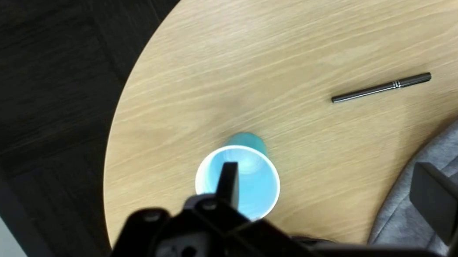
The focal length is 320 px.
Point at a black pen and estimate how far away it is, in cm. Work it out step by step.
Pixel: (379, 88)
Endpoints: (331, 101), (431, 75)
Size in pixels = sqrt((431 - 331)**2 + (101 - 75)**2) = 103 px
Actual size ~ 13.7 cm
Depth = focal length * actual size / size in pixels = 320 * 13.7 / 103 = 42.6 cm
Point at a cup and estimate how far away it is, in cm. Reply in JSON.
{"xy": [259, 182], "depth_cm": 42.7}
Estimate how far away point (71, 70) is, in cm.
120.9
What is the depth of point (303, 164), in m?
0.48
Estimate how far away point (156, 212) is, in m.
0.11
